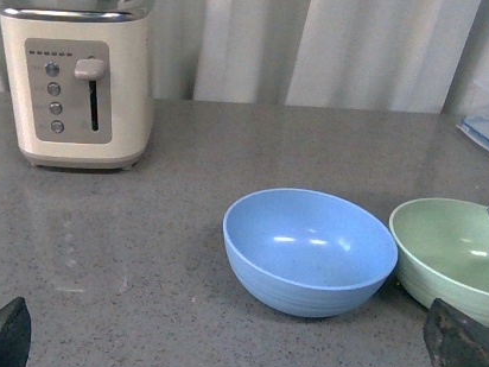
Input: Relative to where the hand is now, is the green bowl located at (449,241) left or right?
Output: Pretty sure it's right.
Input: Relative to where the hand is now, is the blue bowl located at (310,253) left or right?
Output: Pretty sure it's right.
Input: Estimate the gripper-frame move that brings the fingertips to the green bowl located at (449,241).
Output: You'd move 23.5 cm to the right, 16.2 cm down and 27.7 cm forward.
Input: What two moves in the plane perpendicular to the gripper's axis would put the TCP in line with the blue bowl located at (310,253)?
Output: Aligning the claw with the blue bowl located at (310,253) in the gripper's frame takes 10.5 cm to the right and 16.4 cm down.
